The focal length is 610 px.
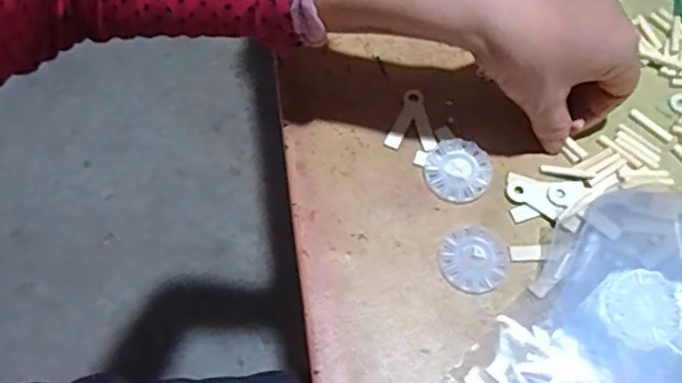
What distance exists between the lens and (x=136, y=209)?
112.0 cm

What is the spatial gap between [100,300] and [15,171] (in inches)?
12.30

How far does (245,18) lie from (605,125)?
236mm

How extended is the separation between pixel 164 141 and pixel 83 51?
0.847 ft

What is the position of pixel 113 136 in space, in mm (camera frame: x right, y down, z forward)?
(-448, -109, 1178)

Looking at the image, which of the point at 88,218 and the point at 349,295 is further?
the point at 88,218

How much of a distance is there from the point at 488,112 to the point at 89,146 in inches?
38.27

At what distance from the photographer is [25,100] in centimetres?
119.5

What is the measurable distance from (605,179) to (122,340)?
89.7cm

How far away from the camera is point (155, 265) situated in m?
1.078

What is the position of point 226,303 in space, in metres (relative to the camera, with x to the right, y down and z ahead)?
(-0.206, 0.202, 1.086)

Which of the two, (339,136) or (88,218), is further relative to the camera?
(88,218)

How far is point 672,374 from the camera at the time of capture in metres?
0.329

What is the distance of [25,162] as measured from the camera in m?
1.141

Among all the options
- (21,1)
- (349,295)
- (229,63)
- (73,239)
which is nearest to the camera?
(21,1)

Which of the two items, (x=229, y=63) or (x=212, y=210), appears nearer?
(x=212, y=210)

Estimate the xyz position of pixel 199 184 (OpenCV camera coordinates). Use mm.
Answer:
(-268, -14, 1142)

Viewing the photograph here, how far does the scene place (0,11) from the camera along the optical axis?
250 mm

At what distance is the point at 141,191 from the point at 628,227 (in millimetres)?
950

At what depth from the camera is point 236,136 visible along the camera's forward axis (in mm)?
1185

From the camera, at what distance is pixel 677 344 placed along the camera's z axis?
335mm

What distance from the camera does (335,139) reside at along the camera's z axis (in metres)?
0.385

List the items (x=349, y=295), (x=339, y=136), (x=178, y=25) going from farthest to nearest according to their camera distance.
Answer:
(x=339, y=136) → (x=349, y=295) → (x=178, y=25)
